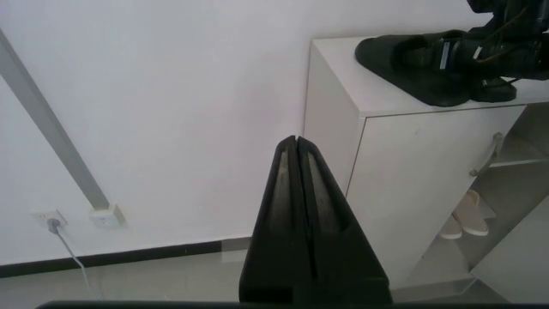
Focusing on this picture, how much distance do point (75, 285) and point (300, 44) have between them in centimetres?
112.3

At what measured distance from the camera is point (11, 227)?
2.814 feet

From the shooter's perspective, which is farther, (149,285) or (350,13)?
(149,285)

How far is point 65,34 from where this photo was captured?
531 millimetres

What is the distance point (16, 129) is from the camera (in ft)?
2.11

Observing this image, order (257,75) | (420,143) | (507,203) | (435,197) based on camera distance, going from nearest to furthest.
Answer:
1. (420,143)
2. (435,197)
3. (257,75)
4. (507,203)

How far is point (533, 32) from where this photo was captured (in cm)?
31.6

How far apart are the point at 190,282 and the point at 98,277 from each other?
343 millimetres

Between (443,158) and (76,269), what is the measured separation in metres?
1.25

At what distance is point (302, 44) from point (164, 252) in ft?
2.88

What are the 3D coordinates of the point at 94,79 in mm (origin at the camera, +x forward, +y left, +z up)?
(593, 385, 167)

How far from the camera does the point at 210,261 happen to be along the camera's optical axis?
3.497 ft

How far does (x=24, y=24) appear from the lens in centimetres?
51.2

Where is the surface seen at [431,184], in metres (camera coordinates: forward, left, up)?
(0.493, -0.276, -0.047)

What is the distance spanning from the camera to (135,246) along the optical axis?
100.0 cm

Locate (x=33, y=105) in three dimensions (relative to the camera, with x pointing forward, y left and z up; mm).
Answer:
(593, 517, 112)

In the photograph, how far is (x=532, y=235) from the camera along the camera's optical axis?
0.71 metres

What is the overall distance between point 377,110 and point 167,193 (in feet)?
2.25

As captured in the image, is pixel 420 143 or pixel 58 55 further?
pixel 58 55

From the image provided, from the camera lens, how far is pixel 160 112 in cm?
66.5

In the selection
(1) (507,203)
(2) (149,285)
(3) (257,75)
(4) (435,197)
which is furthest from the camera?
(2) (149,285)

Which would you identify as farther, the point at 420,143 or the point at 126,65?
the point at 126,65

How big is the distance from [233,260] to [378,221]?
2.268ft
